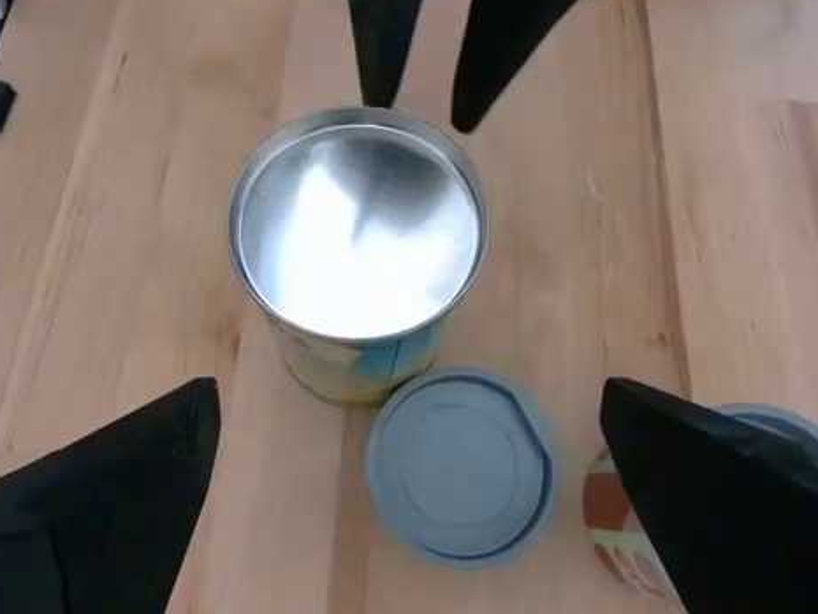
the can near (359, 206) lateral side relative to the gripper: Left.
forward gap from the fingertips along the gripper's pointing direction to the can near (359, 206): 0.05 m.
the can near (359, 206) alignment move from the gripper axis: 0.01 m left / 0.03 m up.
